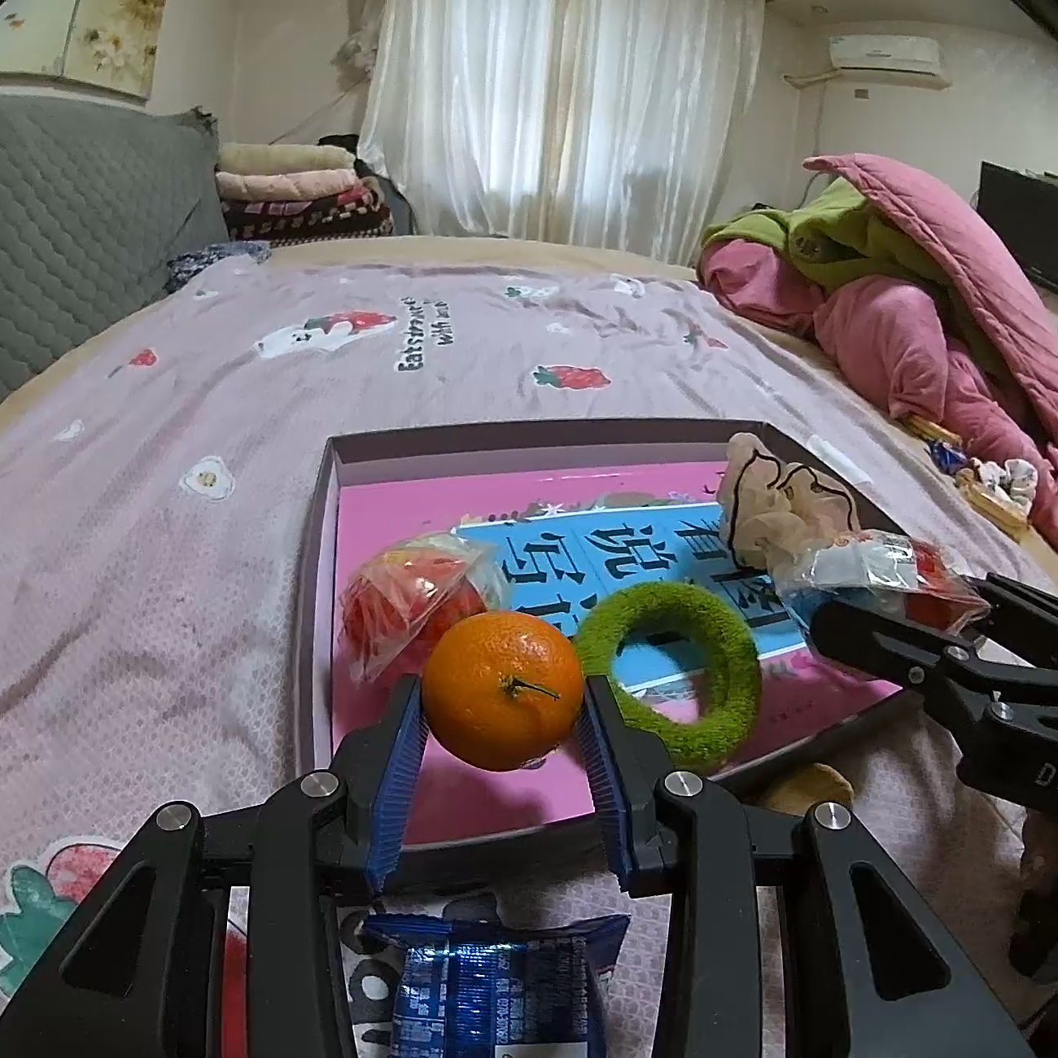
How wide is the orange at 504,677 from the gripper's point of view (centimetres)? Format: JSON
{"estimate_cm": 3.5}

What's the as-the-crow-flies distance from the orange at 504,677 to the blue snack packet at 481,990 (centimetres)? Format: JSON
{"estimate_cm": 7.6}

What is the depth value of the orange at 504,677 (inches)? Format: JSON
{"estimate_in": 4.1}

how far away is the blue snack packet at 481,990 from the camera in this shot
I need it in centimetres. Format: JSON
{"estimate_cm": 8.3}

